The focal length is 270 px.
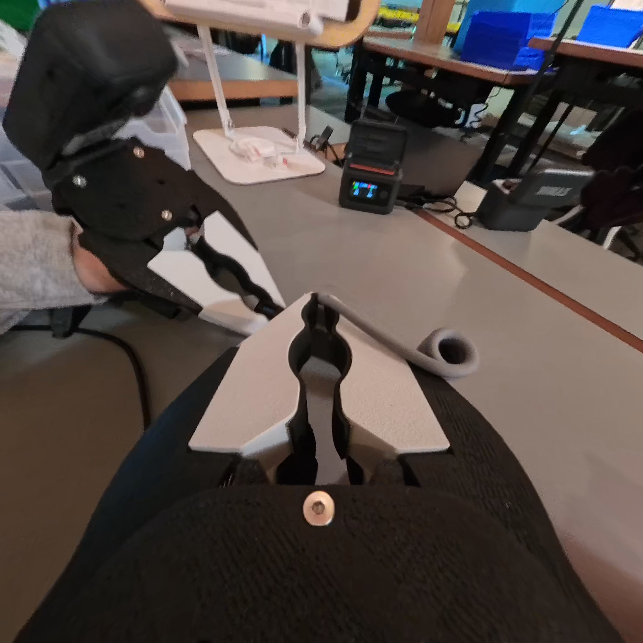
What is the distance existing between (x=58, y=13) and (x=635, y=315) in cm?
46.7

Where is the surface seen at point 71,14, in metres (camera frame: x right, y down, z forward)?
(-0.079, -0.097, 0.085)

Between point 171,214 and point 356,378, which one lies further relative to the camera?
point 171,214

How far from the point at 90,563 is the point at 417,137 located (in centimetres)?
57.6

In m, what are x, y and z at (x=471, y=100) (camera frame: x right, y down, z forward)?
(0.744, -1.097, 1.341)

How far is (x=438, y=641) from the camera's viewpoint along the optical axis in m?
0.037

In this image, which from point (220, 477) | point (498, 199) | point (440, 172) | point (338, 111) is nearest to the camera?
point (220, 477)

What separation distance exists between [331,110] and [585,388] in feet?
12.453

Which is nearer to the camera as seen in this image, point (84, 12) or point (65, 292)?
point (84, 12)

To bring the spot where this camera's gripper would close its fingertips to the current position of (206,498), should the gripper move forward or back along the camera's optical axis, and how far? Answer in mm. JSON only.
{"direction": "back", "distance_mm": 102}

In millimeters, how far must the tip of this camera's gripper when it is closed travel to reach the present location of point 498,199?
333

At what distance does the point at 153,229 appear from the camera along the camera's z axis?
16.3 centimetres

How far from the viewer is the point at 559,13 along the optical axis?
2.370 m

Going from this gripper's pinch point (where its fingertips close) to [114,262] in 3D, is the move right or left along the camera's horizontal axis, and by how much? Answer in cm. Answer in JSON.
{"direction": "left", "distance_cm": 11.6}

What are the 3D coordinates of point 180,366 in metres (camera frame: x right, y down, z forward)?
(-0.104, 0.033, 0.199)

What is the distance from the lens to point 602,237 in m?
1.648

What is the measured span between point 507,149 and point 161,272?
4.037 m

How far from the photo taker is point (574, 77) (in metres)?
1.050

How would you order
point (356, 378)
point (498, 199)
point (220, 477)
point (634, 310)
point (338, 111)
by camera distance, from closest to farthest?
1. point (220, 477)
2. point (356, 378)
3. point (634, 310)
4. point (498, 199)
5. point (338, 111)

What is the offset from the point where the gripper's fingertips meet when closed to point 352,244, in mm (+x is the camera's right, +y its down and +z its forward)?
(37, -78, 166)

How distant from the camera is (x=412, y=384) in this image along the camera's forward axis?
8.1cm

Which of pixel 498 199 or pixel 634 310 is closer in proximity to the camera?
pixel 634 310

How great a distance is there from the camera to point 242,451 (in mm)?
64

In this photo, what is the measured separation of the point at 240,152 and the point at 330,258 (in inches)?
11.37

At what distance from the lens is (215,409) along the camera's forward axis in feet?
0.243

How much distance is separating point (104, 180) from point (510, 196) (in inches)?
15.90

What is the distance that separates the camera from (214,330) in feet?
0.729
